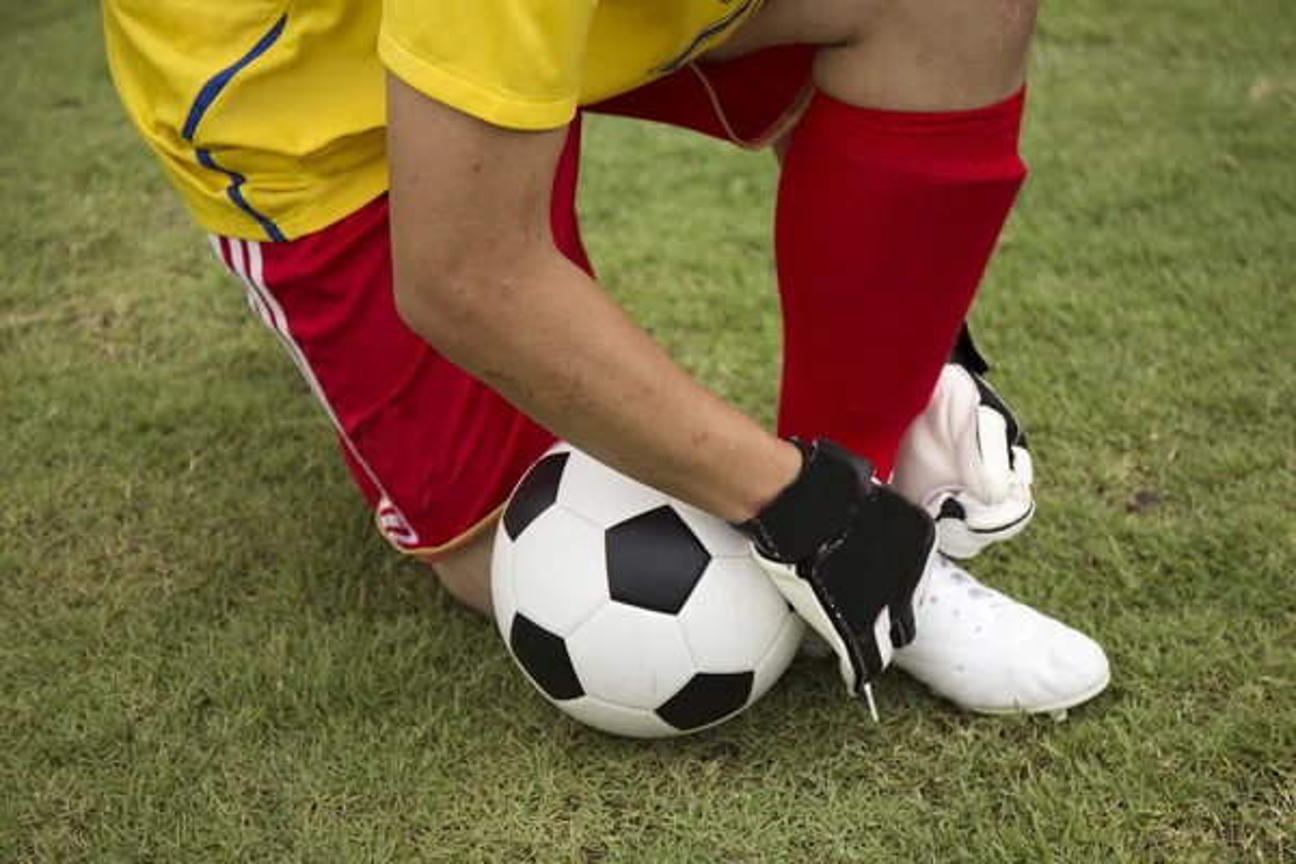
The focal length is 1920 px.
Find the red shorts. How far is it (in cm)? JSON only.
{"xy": [420, 392], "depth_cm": 143.8}
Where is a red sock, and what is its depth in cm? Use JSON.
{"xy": [884, 260], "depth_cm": 134.1}
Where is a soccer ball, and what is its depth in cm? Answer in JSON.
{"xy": [633, 603], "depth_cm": 133.2}
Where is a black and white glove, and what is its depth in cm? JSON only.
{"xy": [847, 556], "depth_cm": 129.1}
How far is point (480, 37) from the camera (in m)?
1.058
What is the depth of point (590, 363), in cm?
118.3
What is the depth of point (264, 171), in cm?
135.0
